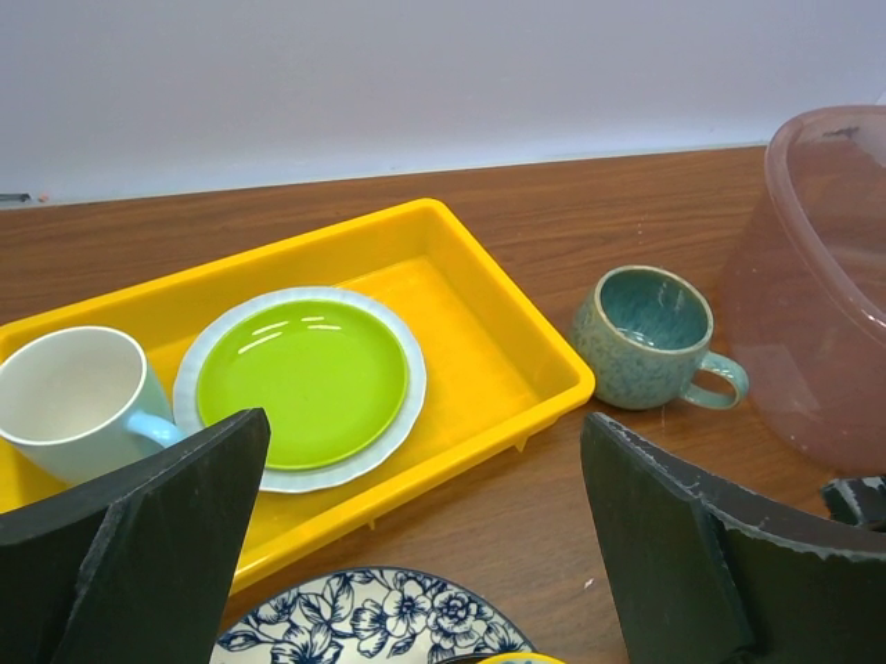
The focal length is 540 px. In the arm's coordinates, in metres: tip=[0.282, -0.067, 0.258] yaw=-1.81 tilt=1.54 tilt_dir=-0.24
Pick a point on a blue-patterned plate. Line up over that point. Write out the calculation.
Blue-patterned plate: at (364, 614)
Going straight down, the gripper lands at: (410, 608)
Offset right in the picture ≈ -0.025 m
Offset up in the picture ≈ -0.004 m
Picture right, in the arm's axes = (cos(yaw), sin(yaw)) = (cos(-1.81), sin(-1.81)) = (-0.237, -0.972)
Picture up, in the arm's axes = (-sin(yaw), cos(yaw)) = (0.972, -0.237)
Move = offset right * picture right + offset up * picture up = -0.025 * (-0.237, -0.972) + (-0.004) * (0.972, -0.237) = (0.002, 0.025) m
New position = tip + move = (0.282, -0.067) + (0.002, 0.025) = (0.284, -0.042) m
Distance to move = sqrt(0.002^2 + 0.025^2) = 0.025 m
Lined up before moving (within 0.02 m)? 0.025 >= 0.02, so no
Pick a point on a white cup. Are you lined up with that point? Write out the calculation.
White cup: at (85, 407)
Going straight down, the gripper lands at: (410, 608)
Offset right in the picture ≈ -0.214 m
Offset up in the picture ≈ 0.110 m
Picture right, in the arm's axes = (cos(yaw), sin(yaw)) = (cos(-1.81), sin(-1.81)) = (-0.237, -0.972)
Picture up, in the arm's axes = (-sin(yaw), cos(yaw)) = (0.972, -0.237)
Move = offset right * picture right + offset up * picture up = -0.214 * (-0.237, -0.972) + 0.110 * (0.972, -0.237) = (0.158, 0.182) m
New position = tip + move = (0.282, -0.067) + (0.158, 0.182) = (0.440, 0.115) m
Distance to move = sqrt(0.158^2 + 0.182^2) = 0.241 m
Lined up (within 0.02 m)? 0.241 >= 0.02, so no
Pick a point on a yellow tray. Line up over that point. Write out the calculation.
Yellow tray: at (505, 374)
Going straight down, the gripper lands at: (410, 608)
Offset right in the picture ≈ 0.074 m
Offset up in the picture ≈ 0.197 m
Picture right, in the arm's axes = (cos(yaw), sin(yaw)) = (cos(-1.81), sin(-1.81)) = (-0.237, -0.972)
Picture up, in the arm's axes = (-sin(yaw), cos(yaw)) = (0.972, -0.237)
Move = offset right * picture right + offset up * picture up = 0.074 * (-0.237, -0.972) + 0.197 * (0.972, -0.237) = (0.174, -0.119) m
New position = tip + move = (0.282, -0.067) + (0.174, -0.119) = (0.456, -0.186) m
Distance to move = sqrt(0.174^2 + (-0.119)^2) = 0.211 m
Lined up before moving (within 0.02 m)? 0.211 >= 0.02, so no
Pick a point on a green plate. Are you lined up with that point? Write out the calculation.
Green plate: at (319, 363)
Going straight down, the gripper lands at: (410, 608)
Offset right in the picture ≈ -0.079 m
Offset up in the picture ≈ 0.182 m
Picture right, in the arm's axes = (cos(yaw), sin(yaw)) = (cos(-1.81), sin(-1.81)) = (-0.237, -0.972)
Picture up, in the arm's axes = (-sin(yaw), cos(yaw)) = (0.972, -0.237)
Move = offset right * picture right + offset up * picture up = -0.079 * (-0.237, -0.972) + 0.182 * (0.972, -0.237) = (0.196, 0.034) m
New position = tip + move = (0.282, -0.067) + (0.196, 0.034) = (0.478, -0.033) m
Distance to move = sqrt(0.196^2 + 0.034^2) = 0.199 m
Lined up (within 0.02 m)? 0.199 >= 0.02, so no
